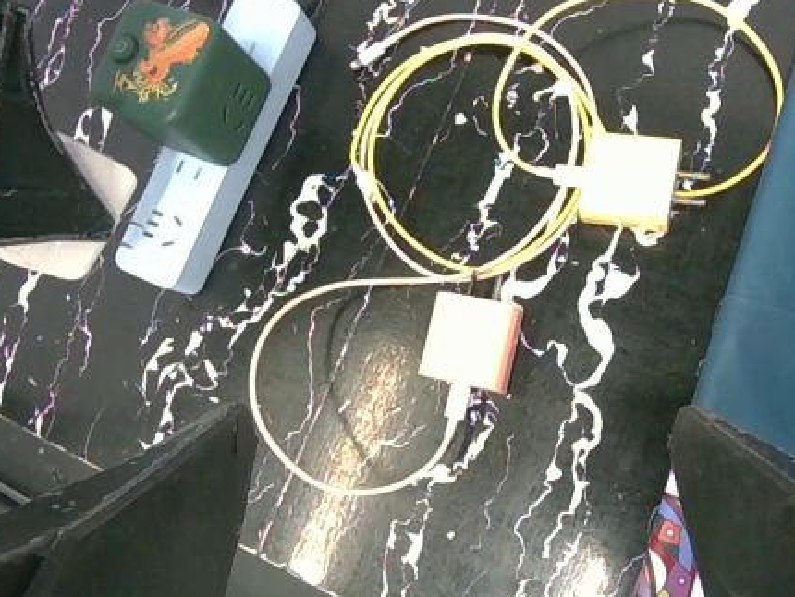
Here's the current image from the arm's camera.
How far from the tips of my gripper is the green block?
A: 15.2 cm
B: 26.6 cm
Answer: B
